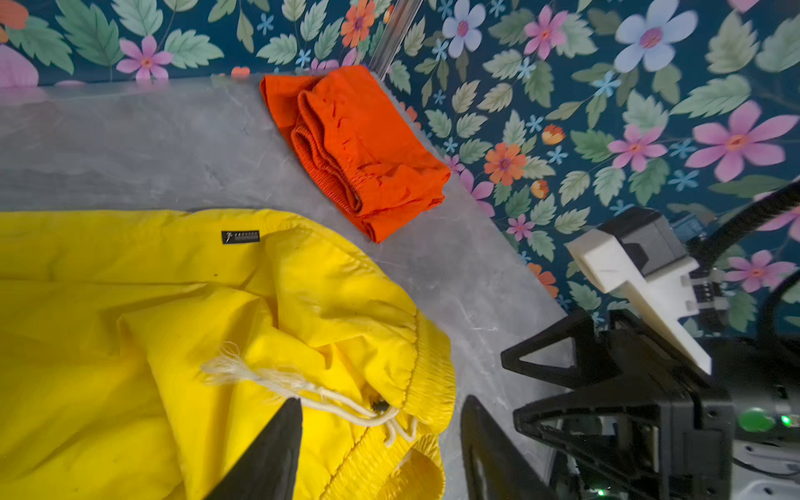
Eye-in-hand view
[INFO] forward reach from fingertips to the yellow shorts near (129, 324): 11.8 cm
[INFO] fingers to the orange shorts near (359, 143) forward along the tool axis: 43.7 cm
[INFO] pre-approach gripper alignment for the orange shorts near (359, 143): Left 3.5 cm, then up 3.1 cm
[INFO] required lateral move for the yellow shorts near (129, 324): Left
